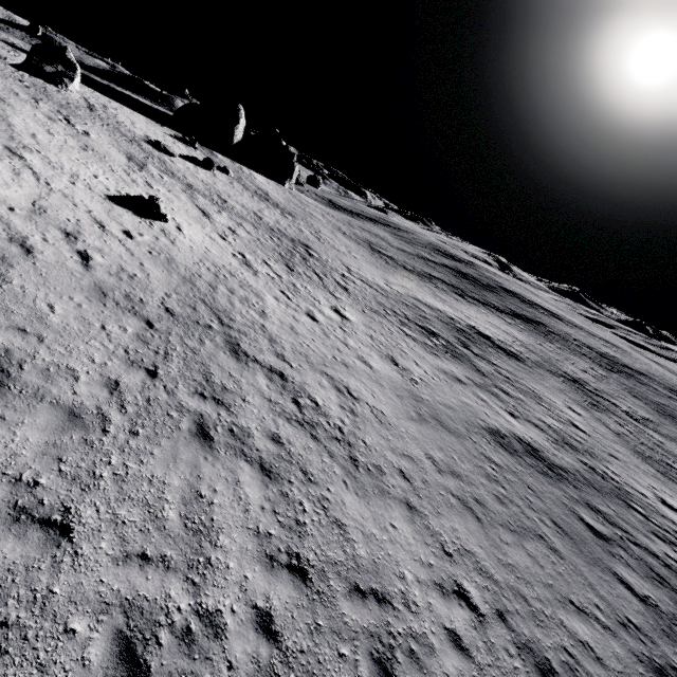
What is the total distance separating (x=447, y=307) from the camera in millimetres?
37812

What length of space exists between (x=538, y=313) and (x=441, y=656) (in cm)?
5921

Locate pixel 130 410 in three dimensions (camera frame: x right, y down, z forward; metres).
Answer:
(-4.65, 1.62, 7.57)

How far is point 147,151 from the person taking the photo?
27109mm

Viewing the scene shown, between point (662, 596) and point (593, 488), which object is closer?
point (662, 596)

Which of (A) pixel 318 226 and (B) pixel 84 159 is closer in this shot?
(B) pixel 84 159

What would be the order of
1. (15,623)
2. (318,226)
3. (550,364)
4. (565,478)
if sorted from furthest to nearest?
(318,226)
(550,364)
(565,478)
(15,623)

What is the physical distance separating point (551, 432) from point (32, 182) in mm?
27266

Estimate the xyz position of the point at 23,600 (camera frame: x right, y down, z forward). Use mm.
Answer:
(-4162, 3462, 4477)

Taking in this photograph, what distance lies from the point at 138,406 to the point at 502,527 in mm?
11044

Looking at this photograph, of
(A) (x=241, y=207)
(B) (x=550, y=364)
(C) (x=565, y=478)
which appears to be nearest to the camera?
(C) (x=565, y=478)

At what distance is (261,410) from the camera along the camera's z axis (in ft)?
32.2

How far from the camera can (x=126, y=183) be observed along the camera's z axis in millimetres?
18969

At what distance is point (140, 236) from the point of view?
1466cm

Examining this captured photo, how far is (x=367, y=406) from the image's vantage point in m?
12.9

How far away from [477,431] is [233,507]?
12.1 metres

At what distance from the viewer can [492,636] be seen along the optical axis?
740 centimetres

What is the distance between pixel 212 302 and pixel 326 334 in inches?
221

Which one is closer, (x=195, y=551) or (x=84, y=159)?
(x=195, y=551)

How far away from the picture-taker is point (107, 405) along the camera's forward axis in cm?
738

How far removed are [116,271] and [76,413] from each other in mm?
6453

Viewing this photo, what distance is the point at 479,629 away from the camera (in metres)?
7.38

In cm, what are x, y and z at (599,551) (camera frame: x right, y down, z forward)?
(898, 734, 1166)
